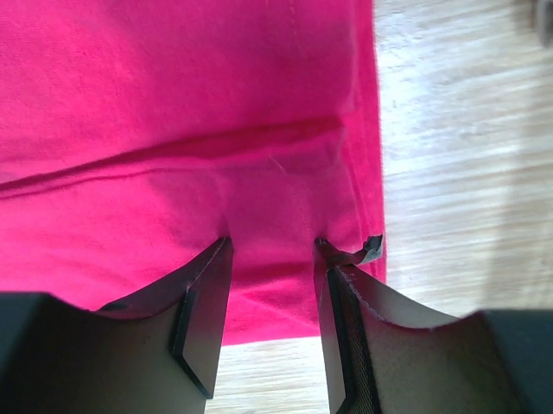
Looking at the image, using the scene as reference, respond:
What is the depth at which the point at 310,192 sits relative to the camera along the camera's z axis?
0.135m

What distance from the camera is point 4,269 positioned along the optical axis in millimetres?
161

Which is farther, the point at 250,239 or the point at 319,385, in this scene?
the point at 319,385

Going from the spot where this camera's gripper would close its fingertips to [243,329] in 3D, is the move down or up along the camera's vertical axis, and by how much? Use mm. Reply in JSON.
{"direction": "down", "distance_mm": 48}

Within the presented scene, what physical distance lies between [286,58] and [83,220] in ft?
0.354

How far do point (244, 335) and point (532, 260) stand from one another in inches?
5.76

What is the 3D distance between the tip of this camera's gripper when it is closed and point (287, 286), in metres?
0.025

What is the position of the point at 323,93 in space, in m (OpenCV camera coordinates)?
(0.015, -0.038, 0.114)

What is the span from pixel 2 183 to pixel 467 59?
180 millimetres

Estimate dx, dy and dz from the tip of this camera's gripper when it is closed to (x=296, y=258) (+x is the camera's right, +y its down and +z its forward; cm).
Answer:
(1.1, 0.5, 0.4)

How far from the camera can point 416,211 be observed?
0.463ft

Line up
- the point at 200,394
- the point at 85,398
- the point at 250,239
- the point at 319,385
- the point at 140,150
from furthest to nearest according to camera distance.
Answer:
1. the point at 319,385
2. the point at 250,239
3. the point at 140,150
4. the point at 200,394
5. the point at 85,398

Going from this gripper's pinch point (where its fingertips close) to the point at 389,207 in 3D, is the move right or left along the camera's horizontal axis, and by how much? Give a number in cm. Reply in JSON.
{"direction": "right", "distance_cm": 4.9}

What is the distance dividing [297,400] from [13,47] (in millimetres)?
237

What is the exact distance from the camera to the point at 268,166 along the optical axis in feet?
0.422

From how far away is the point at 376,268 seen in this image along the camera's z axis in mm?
158

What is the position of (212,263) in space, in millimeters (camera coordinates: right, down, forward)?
(-22, 19, 111)

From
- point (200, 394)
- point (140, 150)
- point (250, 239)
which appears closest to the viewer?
point (200, 394)

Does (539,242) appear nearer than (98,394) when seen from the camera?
No

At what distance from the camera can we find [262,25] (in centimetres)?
10.4

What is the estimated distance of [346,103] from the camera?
0.380 ft

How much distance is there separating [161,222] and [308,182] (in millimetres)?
66

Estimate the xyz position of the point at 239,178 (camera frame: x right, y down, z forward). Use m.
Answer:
(-0.015, -0.011, 0.133)

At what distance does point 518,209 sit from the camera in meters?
0.139

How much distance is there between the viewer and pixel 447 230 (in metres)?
0.146

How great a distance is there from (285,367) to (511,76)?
183mm

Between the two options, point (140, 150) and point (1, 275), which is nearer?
point (140, 150)
